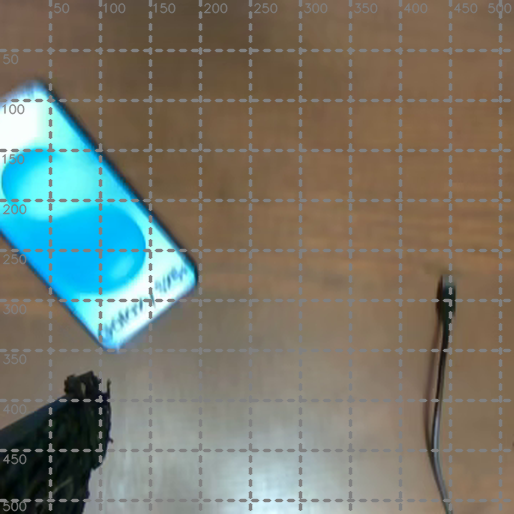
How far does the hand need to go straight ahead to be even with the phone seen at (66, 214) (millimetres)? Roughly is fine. 198 millimetres
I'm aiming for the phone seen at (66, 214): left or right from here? left
